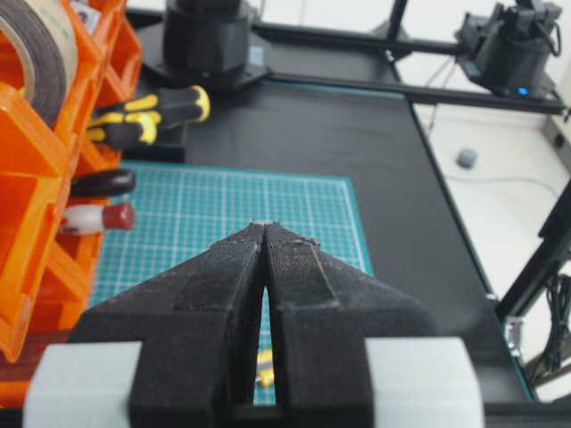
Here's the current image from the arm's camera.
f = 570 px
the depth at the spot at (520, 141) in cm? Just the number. 230.1
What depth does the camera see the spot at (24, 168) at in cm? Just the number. 31.7
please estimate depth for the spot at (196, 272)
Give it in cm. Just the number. 8.2
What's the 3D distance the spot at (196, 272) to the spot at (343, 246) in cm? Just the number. 50.9
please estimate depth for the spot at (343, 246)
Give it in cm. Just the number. 58.3
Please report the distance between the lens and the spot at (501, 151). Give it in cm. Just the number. 223.1
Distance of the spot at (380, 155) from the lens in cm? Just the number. 72.2
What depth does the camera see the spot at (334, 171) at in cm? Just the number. 68.2
